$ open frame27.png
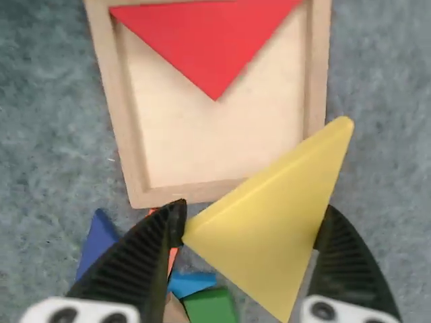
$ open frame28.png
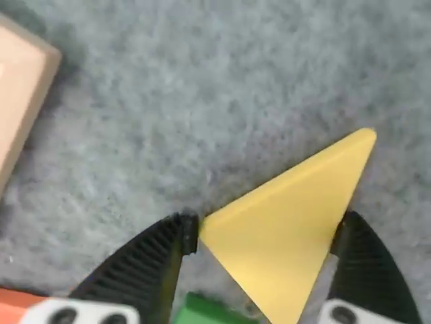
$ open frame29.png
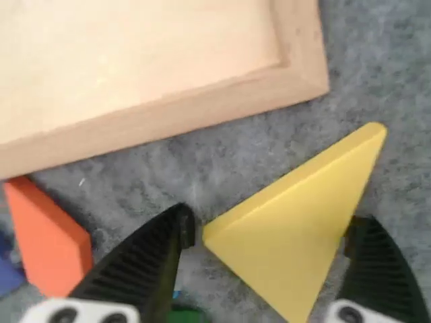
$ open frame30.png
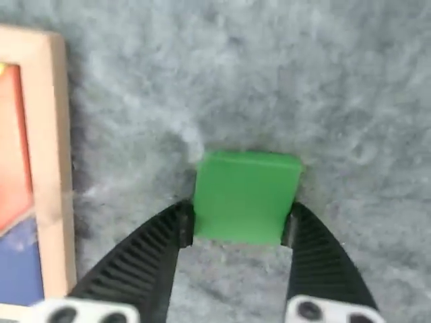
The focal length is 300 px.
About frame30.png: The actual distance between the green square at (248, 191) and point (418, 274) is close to 3.5in.
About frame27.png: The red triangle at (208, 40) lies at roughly 6.2in from the camera.
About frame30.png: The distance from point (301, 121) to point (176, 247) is 2.4in.
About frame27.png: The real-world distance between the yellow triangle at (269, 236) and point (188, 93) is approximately 3.8in.
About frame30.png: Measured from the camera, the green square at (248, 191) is 4.2in away.
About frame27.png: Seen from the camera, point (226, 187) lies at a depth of 7.6in.
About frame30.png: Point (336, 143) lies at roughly 4.2in from the camera.
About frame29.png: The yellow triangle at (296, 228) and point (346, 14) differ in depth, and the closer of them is point (346, 14).
